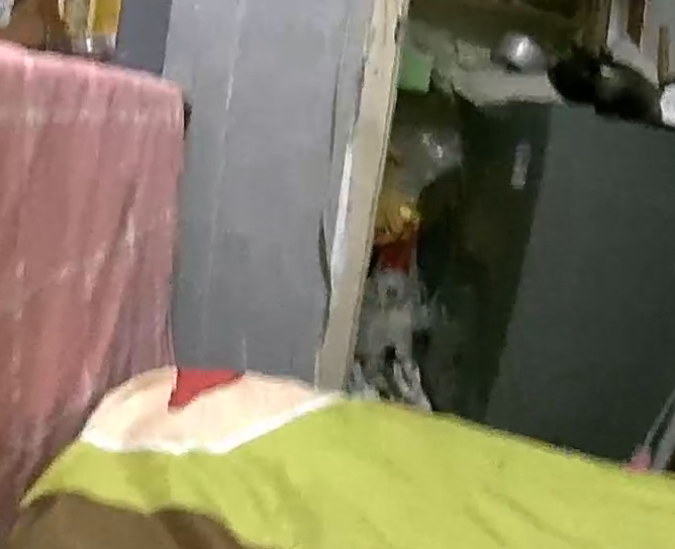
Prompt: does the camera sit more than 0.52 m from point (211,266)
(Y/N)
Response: Y

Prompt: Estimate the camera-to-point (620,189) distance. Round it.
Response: 1.16 m

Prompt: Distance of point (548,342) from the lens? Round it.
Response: 1.22 m

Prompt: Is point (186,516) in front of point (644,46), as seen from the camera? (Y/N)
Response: Y

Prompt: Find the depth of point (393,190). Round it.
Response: 1.81 m

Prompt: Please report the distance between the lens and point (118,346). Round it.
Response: 0.52 m

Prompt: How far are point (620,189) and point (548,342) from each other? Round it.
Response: 0.35 m

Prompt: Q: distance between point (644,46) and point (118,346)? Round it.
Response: 1.83 m

